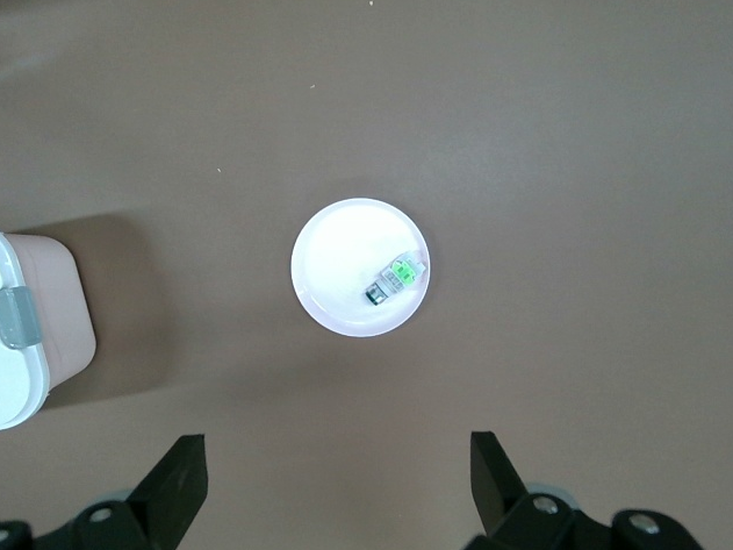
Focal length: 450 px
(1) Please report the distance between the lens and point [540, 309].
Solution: 61.1 centimetres
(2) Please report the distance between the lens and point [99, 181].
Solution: 61.2 centimetres
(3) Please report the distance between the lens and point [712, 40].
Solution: 56.5 centimetres
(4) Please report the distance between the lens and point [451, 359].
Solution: 62.3 centimetres
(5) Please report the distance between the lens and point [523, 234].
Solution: 60.1 centimetres
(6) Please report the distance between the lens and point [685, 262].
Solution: 59.6 centimetres
